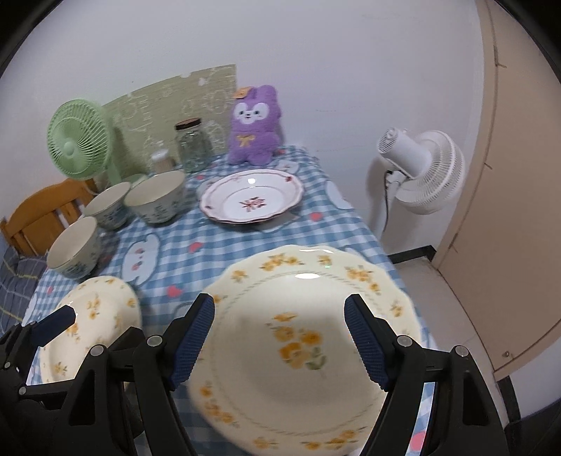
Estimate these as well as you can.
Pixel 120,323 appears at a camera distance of 7.6 inches.
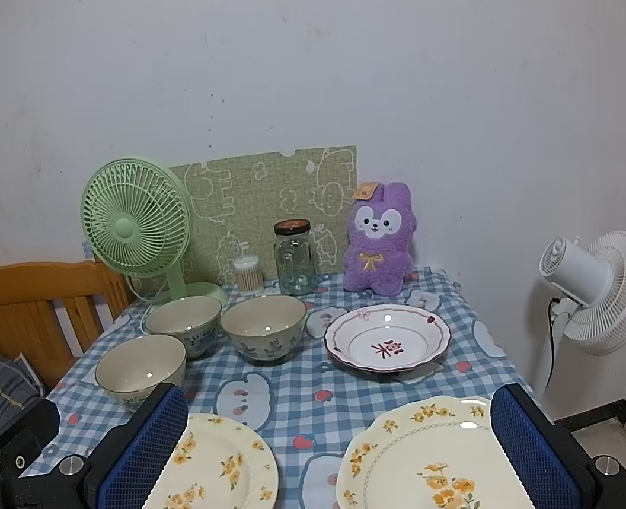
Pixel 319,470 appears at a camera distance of 12.5 inches.
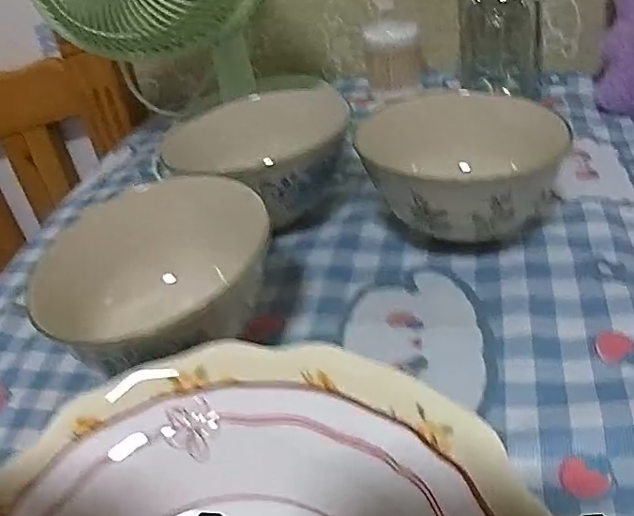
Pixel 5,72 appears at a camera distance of 26.5 inches.
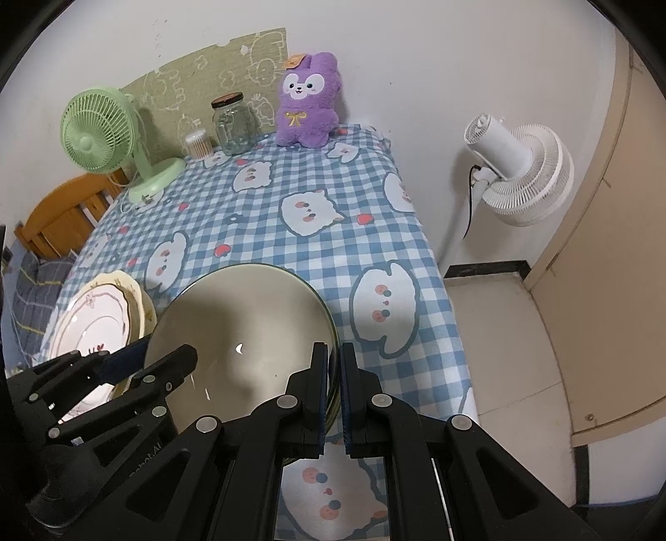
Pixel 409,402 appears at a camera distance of 7.7 inches.
